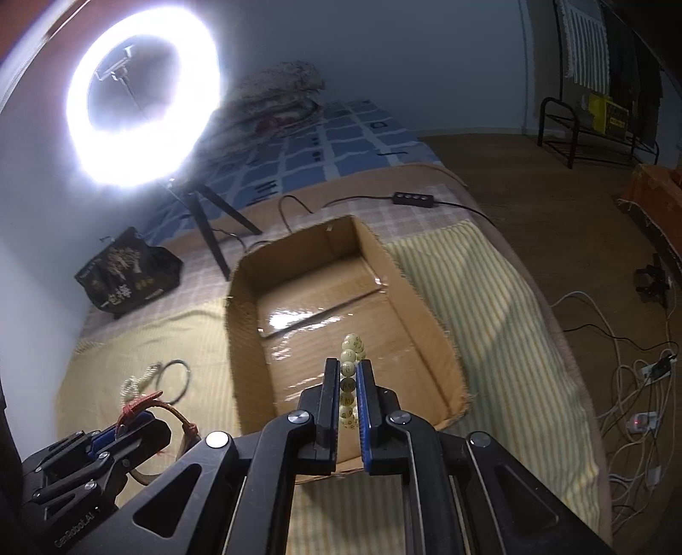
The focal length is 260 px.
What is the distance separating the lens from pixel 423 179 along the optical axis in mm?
459

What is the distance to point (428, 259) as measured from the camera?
31.8cm

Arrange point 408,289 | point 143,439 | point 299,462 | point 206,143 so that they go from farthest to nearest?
point 206,143, point 408,289, point 143,439, point 299,462

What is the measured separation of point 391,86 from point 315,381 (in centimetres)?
162.7

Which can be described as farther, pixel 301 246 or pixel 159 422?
pixel 301 246

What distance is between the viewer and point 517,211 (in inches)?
33.17

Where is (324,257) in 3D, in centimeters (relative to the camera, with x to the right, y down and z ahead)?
(-2.6, -5.2, 34.7)

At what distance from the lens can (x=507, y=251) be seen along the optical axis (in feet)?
1.063

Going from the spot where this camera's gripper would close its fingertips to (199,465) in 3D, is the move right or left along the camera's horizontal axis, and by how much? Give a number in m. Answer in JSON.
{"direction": "left", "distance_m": 0.041}

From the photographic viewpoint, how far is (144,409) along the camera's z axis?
0.115m

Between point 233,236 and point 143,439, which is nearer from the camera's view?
point 143,439

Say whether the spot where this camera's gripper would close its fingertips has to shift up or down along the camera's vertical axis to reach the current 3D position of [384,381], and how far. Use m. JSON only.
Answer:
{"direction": "down", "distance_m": 0.044}

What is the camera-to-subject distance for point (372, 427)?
0.242 ft

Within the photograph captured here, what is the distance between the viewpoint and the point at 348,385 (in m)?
0.124

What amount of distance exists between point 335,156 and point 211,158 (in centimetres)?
65.8

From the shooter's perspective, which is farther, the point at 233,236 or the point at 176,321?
the point at 233,236

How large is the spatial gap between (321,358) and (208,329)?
18.5 centimetres

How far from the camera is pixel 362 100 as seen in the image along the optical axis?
3.816 feet

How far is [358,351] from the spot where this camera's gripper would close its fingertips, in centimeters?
1.2

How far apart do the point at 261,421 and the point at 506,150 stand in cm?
172.1

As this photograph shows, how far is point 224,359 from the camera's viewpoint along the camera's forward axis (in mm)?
302

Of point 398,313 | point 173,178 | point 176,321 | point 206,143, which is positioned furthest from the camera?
point 206,143

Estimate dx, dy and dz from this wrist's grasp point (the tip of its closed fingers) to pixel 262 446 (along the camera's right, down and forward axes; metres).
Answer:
(-0.025, 0.007, -0.065)

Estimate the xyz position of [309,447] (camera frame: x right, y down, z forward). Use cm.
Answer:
(-1.1, 4.7, 7.2)

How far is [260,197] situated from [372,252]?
1.393 feet

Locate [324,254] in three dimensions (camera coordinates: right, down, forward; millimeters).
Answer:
(-25, -56, 344)

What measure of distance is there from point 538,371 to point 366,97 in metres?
1.597
